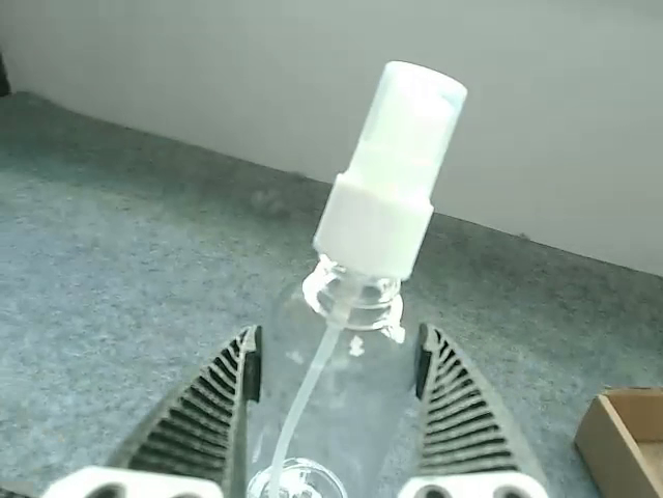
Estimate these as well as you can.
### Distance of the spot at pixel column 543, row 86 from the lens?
roughly 0.391 metres

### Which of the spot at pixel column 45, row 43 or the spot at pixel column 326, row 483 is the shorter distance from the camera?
the spot at pixel column 326, row 483

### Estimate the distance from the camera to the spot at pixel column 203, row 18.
roughly 0.487 metres

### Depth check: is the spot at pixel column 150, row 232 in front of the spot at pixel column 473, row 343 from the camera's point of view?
nope

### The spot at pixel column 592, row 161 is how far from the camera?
roughly 0.403 metres

